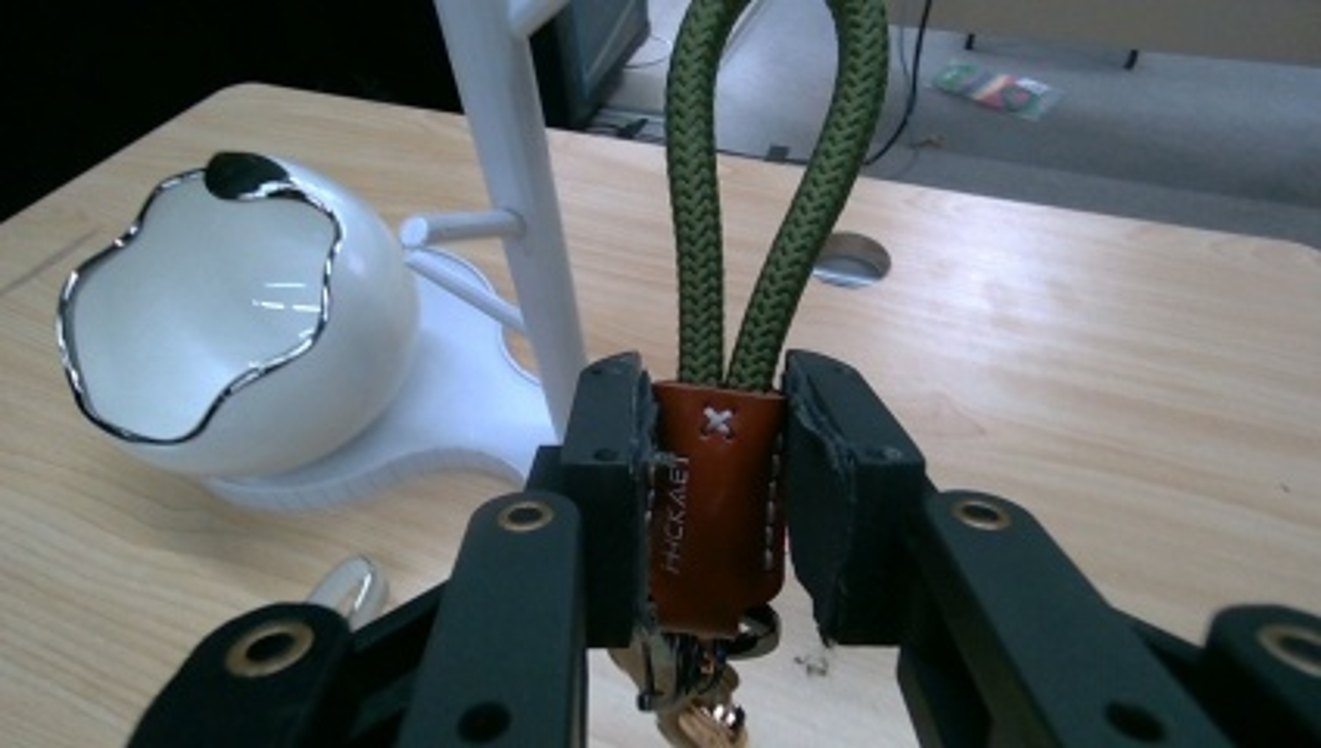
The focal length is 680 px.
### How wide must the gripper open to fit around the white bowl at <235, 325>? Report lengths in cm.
It measures about 12.4 cm.

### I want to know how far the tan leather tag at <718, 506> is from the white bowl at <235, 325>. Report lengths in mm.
That's roughly 306 mm.

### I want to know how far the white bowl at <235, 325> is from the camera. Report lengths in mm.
Close to 318 mm.

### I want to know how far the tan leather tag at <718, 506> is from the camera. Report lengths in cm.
9.9 cm or so.

